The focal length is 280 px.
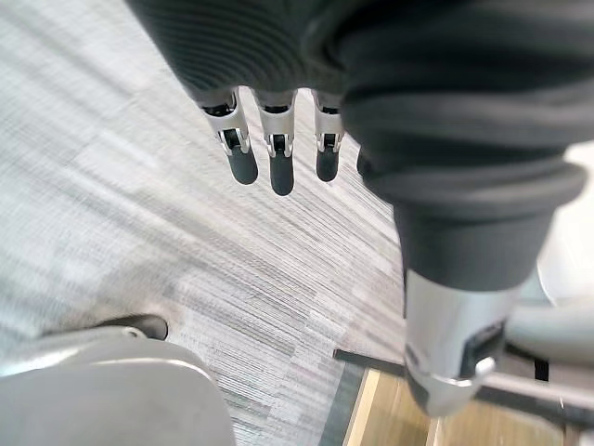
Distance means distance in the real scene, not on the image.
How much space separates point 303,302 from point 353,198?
1.068 feet

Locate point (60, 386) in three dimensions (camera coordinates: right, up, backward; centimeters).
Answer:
(-16.6, -10.5, -18.8)

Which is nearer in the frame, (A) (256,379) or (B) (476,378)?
(B) (476,378)

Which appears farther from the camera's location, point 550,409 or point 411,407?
point 411,407

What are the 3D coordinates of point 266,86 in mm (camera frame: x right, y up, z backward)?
(-12, 44, -86)

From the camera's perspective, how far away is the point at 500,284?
0.184 feet

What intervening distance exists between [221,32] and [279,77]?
0.019 metres

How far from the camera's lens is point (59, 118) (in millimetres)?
492

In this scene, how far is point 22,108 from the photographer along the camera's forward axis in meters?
0.469

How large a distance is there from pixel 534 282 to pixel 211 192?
0.721m

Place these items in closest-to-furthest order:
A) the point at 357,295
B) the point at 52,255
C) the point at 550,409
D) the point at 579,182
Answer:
1. the point at 579,182
2. the point at 550,409
3. the point at 52,255
4. the point at 357,295

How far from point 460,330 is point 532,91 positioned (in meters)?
0.049

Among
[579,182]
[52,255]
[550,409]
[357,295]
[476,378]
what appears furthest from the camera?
[357,295]

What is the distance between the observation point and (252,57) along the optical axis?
0.242 feet

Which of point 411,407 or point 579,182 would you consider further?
point 411,407

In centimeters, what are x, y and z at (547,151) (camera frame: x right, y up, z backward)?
(3.6, 1.2, -4.2)

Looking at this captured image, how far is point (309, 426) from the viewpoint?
0.608 metres

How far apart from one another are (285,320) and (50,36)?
707 millimetres

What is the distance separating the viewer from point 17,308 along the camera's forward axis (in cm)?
41.8

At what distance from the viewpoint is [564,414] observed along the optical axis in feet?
0.959

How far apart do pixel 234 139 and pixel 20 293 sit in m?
0.508

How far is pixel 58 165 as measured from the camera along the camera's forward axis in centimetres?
47.9

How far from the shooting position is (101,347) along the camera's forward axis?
9.10 inches
